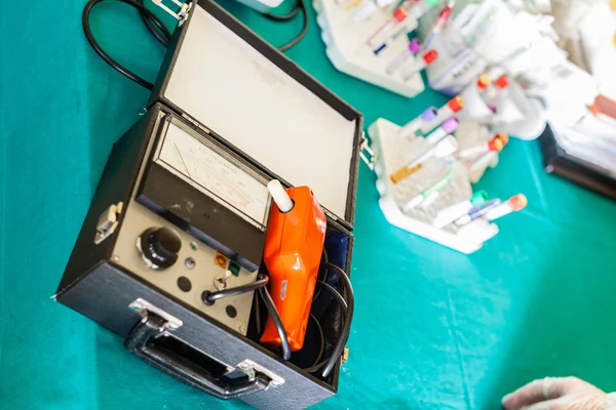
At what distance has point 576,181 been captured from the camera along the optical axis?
1708 mm

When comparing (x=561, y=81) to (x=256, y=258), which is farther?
(x=561, y=81)

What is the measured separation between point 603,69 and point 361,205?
3.46ft

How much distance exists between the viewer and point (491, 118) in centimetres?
142

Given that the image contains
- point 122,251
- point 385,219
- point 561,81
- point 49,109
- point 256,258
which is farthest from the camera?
point 561,81

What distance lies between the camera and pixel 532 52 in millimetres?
1407

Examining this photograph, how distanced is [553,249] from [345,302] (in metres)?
1.00

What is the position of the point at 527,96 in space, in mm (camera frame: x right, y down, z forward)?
(643, -318, 1550)

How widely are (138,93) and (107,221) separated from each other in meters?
0.39

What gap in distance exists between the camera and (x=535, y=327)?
1312 mm

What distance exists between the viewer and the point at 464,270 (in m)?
1.29

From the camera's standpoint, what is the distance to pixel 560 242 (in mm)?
1538

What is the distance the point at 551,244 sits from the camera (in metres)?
1.52

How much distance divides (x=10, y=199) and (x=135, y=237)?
339 mm

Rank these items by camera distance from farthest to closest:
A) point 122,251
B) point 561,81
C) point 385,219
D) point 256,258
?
point 561,81 > point 385,219 > point 256,258 > point 122,251

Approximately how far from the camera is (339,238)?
0.87 m

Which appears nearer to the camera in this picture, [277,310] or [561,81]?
[277,310]

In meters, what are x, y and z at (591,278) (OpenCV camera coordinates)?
(0.82, 0.21, 1.52)

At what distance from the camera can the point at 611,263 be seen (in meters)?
1.60

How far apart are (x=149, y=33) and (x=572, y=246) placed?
4.25 ft

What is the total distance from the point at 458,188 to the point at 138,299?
95 centimetres

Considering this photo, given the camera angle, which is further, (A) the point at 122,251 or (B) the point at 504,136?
(B) the point at 504,136

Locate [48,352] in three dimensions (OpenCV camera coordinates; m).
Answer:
(-0.32, 0.18, 0.66)
